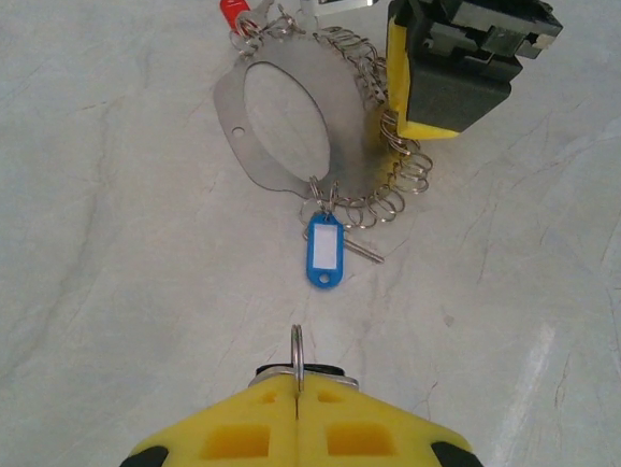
Operator: does the surface at (345,249) exceed 0.1 m in distance from the camera
Robot: yes
Operator: Length of the straight line joining the surface at (94,309) and the surface at (452,439)?
Robot: 0.226 m
Operator: The surface at (94,309): more than 0.13 m from the lens or not?
Robot: yes
Operator: whether the surface at (452,439) is farther from the viewer than the surface at (143,308)
Robot: no
